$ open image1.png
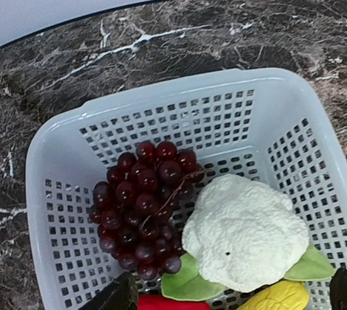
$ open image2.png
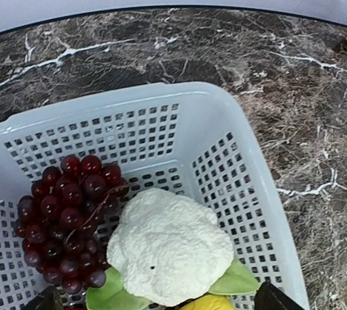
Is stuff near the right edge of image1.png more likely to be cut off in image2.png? no
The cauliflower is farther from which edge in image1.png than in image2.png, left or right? left
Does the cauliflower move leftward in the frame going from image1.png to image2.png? yes
